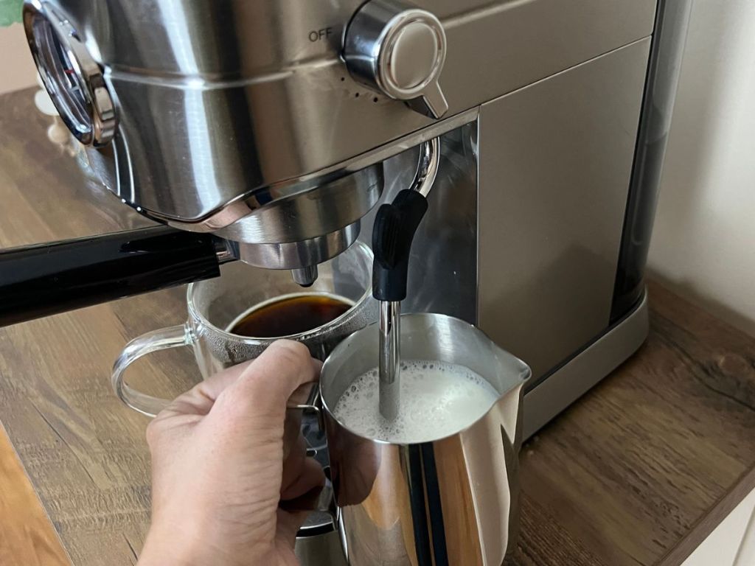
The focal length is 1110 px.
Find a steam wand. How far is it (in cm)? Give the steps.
Pixel: (397, 271)
Edge pixels: (381, 413), (425, 142)
Size in pixels = √((425 - 381)² + (413 - 142)²) = 275 px
Physical size ≈ 11.1 cm
Distance from the camera = focal length × physical size / size in pixels = 1110 × 11.1 / 275 = 44.8 cm
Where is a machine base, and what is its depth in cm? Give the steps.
Pixel: (585, 368)
Edge pixels: (523, 427), (647, 314)
Size in pixels = √((647 - 523)² + (427 - 314)²) = 168 px
Physical size ≈ 9.1 cm
Distance from the camera = focal length × physical size / size in pixels = 1110 × 9.1 / 168 = 60.1 cm
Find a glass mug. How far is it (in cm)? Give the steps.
Pixel: (239, 301)
Edge pixels: (113, 371), (371, 273)
Size in pixels = √((371 - 113)² + (371 - 273)²) = 276 px
Physical size ≈ 13.5 cm
Distance from the camera = focal length × physical size / size in pixels = 1110 × 13.5 / 276 = 54.3 cm
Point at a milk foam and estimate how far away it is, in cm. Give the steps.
Pixel: (420, 402)
Edge pixels: (335, 414), (498, 393)
Size in pixels = √((498 - 335)² + (414 - 393)²) = 164 px
Physical size ≈ 7.3 cm
Distance from the camera = focal length × physical size / size in pixels = 1110 × 7.3 / 164 = 49.4 cm
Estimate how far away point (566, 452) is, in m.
0.578
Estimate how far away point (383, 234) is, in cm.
43.7
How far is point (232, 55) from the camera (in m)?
0.381
